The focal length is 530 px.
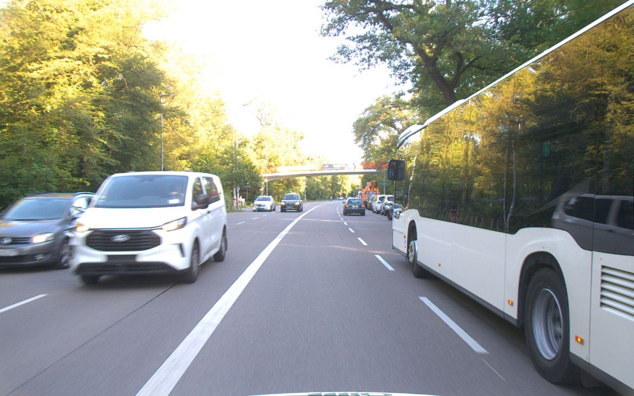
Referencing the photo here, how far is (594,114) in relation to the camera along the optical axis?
7.34m

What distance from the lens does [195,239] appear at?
9.66 meters

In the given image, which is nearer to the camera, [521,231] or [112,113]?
[521,231]

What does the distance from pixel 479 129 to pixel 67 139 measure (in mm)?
23737

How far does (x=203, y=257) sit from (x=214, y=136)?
62.5 m

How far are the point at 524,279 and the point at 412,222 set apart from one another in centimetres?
546

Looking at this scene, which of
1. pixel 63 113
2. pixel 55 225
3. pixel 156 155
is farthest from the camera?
pixel 156 155

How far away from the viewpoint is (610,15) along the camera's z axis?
155 inches

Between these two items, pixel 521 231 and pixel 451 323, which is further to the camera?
pixel 451 323

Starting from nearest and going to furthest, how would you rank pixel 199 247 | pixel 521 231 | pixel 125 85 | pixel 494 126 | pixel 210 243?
pixel 521 231 < pixel 494 126 < pixel 199 247 < pixel 210 243 < pixel 125 85

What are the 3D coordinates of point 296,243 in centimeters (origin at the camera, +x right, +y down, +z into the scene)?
(-85, 151, 1735)

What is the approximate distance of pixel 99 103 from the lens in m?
29.7

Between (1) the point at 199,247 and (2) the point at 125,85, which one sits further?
(2) the point at 125,85

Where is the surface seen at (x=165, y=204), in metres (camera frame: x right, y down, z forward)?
(-2.98, 0.18, 10.12)

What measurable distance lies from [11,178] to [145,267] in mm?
16631

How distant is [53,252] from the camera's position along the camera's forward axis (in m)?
11.5

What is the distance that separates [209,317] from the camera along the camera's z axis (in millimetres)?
6721

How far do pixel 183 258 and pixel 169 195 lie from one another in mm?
2634

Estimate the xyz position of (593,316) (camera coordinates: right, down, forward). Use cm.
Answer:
(212, 91, 416)

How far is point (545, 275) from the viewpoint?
186 inches

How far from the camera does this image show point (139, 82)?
102 feet

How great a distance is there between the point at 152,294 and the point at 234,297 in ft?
4.16

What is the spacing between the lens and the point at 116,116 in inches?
1286
